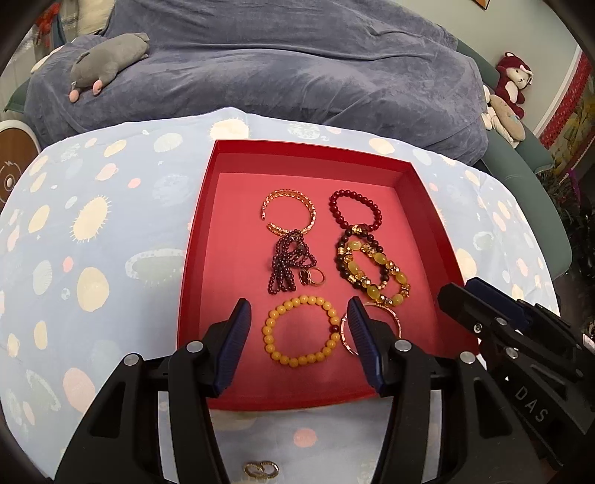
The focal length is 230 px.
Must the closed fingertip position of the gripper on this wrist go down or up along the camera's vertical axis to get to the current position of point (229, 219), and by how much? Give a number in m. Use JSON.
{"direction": "up", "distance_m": 0.058}

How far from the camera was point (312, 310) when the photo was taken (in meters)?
0.192

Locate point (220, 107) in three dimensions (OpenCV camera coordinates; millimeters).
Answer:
(-253, -441, 628)

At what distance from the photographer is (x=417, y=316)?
0.205 m

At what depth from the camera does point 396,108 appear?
0.709m

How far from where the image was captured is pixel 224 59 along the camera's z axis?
624mm

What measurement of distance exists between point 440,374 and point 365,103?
0.851 m

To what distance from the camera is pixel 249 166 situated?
25.3 centimetres

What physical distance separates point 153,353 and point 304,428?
13.7 cm

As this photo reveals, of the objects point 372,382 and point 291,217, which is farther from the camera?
point 291,217

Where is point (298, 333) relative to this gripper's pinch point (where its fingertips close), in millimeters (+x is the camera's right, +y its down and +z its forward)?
(1, 41, 49)

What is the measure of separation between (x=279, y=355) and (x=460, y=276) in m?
0.183

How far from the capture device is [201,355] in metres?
0.071

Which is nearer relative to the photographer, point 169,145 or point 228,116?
point 169,145

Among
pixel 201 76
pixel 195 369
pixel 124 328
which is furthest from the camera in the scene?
pixel 201 76

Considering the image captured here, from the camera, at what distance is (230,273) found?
19.6 cm

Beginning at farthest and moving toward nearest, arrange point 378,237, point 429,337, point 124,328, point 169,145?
1. point 169,145
2. point 378,237
3. point 429,337
4. point 124,328

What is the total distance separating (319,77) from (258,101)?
228mm

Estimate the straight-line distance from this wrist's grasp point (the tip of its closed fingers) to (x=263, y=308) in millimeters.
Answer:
66

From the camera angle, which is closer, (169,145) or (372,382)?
(372,382)

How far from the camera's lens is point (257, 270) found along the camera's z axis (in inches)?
7.97

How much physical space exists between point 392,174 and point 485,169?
3.439 ft

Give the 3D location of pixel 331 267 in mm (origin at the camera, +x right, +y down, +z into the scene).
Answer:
(32, 25, 218)

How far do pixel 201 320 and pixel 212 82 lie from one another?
2.398 ft

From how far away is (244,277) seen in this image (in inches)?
7.74

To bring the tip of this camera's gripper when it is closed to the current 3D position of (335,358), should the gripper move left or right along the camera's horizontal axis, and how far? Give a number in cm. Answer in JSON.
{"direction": "right", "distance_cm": 3.2}

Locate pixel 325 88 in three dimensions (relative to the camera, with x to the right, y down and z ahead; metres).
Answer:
(0.093, -0.520, 0.646)
